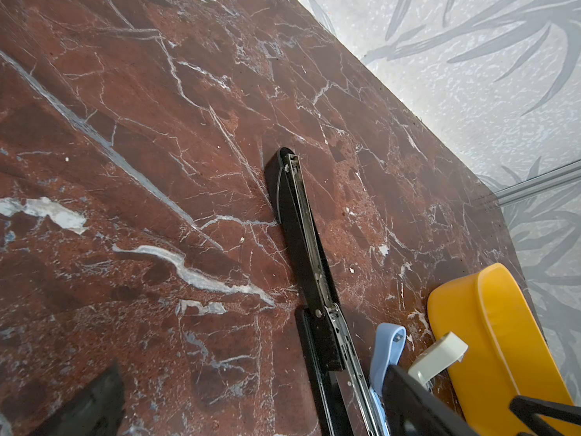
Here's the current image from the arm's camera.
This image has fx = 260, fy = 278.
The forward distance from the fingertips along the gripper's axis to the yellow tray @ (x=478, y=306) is 15.4 centimetres.
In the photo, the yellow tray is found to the right of the gripper.
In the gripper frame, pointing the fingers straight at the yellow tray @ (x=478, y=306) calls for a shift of 24.6 centimetres right and 10.6 centimetres down.
